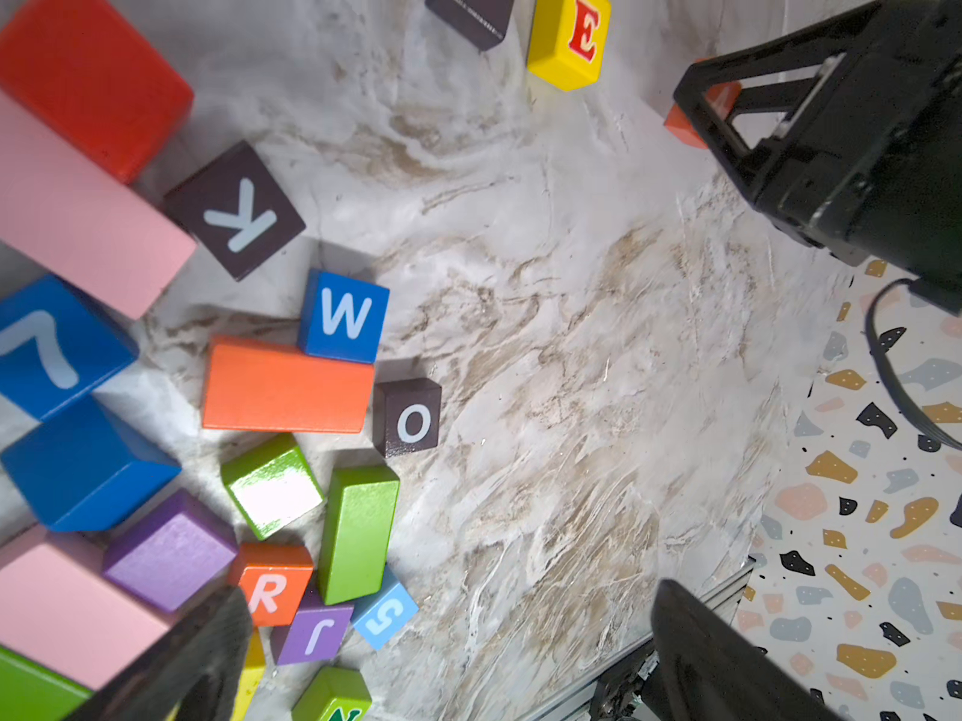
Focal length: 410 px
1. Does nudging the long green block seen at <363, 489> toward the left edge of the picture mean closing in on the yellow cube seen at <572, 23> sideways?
No
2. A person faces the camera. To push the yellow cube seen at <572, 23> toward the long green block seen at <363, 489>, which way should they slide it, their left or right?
Right
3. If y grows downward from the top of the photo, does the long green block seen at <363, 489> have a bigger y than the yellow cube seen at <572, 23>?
Yes
